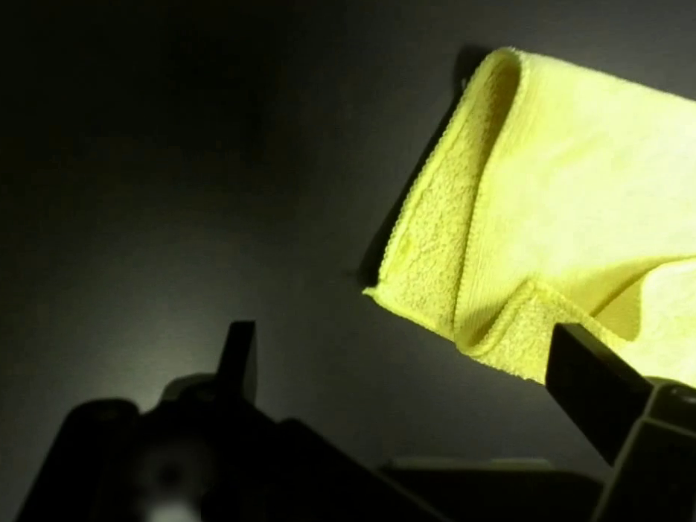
is the cloth at (627, 180) behind the point at (56, 51) depth-wise
Yes
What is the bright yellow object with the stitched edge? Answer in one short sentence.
It is a folded cleaning cloth.
Camera-to-point at (585, 316) range? In centimeters, please. No need to be exact. Don't use digits.
Twenty-four centimetres
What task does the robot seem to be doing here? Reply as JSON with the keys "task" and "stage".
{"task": "handling or folding a cloth", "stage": "the open gripper is near the cloth"}
Please report the distance between the lens and the point at (624, 284). In centimeters, please. No need to be exact. Don't use digits.
Twenty-five centimetres
distance camera the point at (294, 389)
In centimeters, please. No need to be exact. Don't use digits.
Twenty-six centimetres
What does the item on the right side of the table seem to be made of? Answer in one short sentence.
It seems to be made of a soft, fuzzy fabric like microfiber.
